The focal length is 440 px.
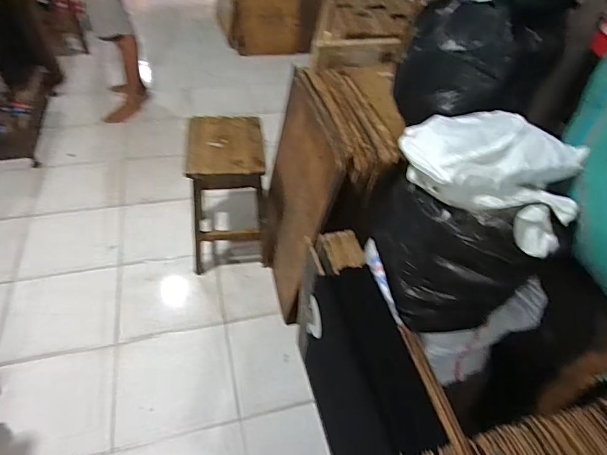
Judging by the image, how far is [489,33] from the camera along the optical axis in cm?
109.2

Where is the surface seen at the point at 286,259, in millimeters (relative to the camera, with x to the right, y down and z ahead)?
(-63, 133, 1758)

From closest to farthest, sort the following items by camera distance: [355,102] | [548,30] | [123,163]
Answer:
1. [548,30]
2. [355,102]
3. [123,163]

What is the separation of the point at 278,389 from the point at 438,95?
44.56 inches

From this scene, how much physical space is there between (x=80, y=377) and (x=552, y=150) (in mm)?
1659

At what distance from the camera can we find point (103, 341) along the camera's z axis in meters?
1.719

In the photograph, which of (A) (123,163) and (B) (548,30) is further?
(A) (123,163)

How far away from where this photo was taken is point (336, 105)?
1525 millimetres

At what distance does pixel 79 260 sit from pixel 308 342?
1154mm

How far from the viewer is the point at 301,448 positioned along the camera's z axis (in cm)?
141.3

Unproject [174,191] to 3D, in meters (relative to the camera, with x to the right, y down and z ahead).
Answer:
(-0.694, -0.193, 2.467)

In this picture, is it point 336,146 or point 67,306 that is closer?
point 336,146

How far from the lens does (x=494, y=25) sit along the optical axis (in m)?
1.077

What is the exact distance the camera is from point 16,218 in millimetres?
2165

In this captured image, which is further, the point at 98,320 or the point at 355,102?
the point at 98,320

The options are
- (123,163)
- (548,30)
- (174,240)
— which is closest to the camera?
(548,30)

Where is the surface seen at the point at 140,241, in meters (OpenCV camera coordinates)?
(-0.764, 0.071, 2.132)

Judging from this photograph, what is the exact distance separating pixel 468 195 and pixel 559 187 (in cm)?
29.1

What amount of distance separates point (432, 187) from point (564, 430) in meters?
0.623

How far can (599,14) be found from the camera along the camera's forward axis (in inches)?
47.03

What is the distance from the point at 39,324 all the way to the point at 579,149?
6.360 ft

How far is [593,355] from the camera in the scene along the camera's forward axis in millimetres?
1046

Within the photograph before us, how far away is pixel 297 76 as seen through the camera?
1.750 meters
